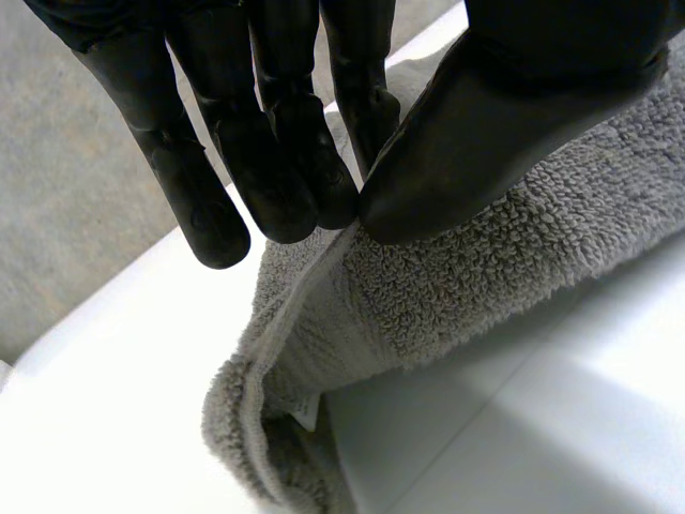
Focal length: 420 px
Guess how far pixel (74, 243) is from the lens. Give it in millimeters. I'd say 538 mm.
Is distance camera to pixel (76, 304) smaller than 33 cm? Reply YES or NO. NO.
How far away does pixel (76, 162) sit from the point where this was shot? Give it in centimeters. Pixel (76, 162) sits about 51.8 cm away.
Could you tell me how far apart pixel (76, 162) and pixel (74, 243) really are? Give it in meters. Close to 0.104 m.
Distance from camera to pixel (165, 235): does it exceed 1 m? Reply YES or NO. NO.
